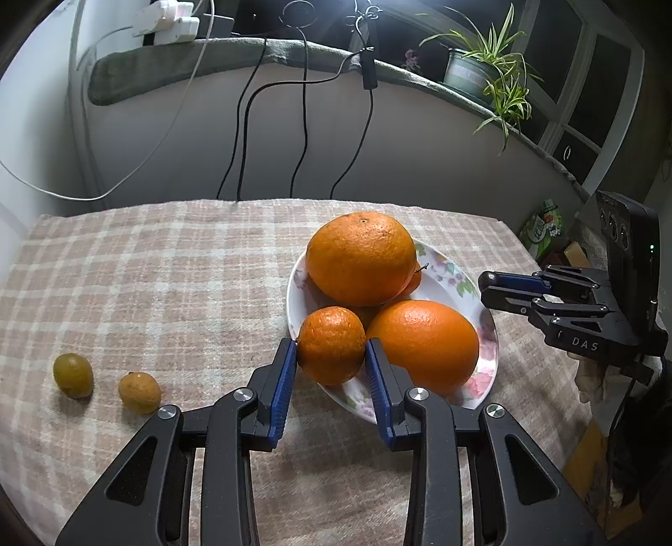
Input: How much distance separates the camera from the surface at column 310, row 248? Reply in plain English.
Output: Around 7 in.
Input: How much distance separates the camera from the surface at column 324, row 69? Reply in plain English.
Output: Around 11 in.
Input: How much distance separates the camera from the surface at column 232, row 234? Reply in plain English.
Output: Around 9 in.
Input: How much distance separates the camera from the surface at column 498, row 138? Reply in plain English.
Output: Around 17 in.
